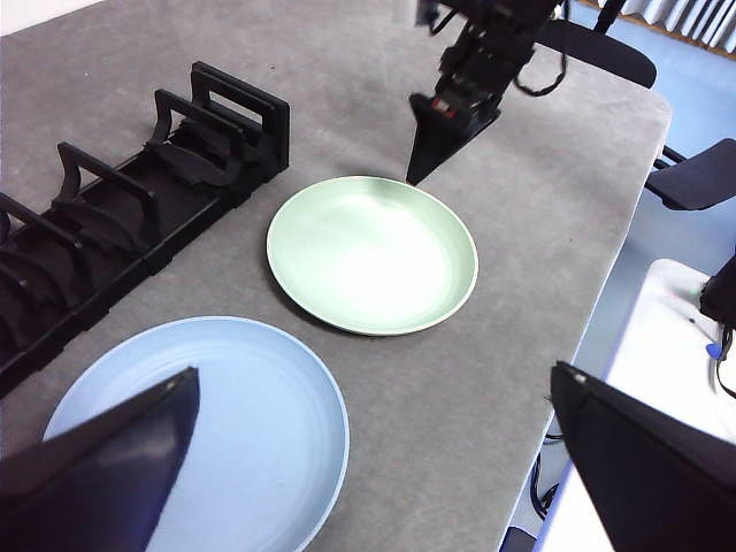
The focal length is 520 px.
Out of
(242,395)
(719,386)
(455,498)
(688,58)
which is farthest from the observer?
(688,58)

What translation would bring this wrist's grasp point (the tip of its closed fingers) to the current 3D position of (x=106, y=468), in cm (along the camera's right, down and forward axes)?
(-4.8, 0.7, -4.0)

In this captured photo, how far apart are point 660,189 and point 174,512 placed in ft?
4.095

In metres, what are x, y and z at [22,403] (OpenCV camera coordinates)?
(-0.258, 0.092, 0.381)

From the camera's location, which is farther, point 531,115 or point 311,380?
point 531,115

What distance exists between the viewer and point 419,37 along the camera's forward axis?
829 mm

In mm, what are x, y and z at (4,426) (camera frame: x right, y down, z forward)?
(-264, 106, 369)

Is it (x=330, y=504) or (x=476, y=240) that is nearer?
(x=330, y=504)

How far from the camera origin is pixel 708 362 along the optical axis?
0.488m

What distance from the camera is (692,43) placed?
2887 mm

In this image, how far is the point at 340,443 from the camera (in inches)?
14.60

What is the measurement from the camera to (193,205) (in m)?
0.508

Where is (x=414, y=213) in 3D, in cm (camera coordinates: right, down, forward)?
(4.1, -6.9, 56.3)

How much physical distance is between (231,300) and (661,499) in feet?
1.352

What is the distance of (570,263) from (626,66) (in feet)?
4.130

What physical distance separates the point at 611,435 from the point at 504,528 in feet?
1.002

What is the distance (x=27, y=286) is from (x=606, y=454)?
40.8 centimetres

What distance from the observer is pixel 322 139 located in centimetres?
62.8

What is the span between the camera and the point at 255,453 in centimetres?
37.8

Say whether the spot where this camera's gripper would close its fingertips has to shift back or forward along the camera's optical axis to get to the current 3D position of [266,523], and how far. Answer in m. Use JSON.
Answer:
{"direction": "forward", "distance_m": 0.216}

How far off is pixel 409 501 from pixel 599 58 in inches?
60.83

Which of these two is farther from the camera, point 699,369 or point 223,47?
point 223,47

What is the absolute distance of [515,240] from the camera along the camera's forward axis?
559 millimetres

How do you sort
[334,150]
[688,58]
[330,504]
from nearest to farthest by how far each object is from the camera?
[330,504] → [334,150] → [688,58]

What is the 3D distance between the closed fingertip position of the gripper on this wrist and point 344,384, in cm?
29.9

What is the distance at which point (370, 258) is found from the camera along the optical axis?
0.514 m

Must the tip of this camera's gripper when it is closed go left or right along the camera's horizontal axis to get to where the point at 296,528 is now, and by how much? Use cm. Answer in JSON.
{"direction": "left", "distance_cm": 5.2}
